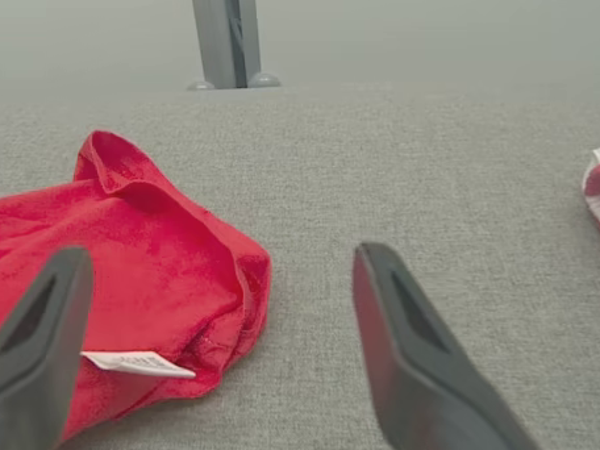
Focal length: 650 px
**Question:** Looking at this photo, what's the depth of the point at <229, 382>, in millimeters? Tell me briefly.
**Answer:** From the lens, the point at <229, 382> is about 233 millimeters away.

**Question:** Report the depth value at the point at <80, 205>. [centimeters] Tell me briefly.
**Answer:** Along the camera's viewing axis, the point at <80, 205> is 25.5 centimeters out.

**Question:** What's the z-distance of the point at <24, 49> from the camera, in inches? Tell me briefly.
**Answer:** In this image, the depth of the point at <24, 49> is roughly 28.5 inches.

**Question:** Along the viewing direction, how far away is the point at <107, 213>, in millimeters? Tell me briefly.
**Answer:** The range from the camera to the point at <107, 213> is 249 millimeters.

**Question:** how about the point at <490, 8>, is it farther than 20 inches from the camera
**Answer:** Yes

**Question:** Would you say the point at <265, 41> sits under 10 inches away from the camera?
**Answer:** No

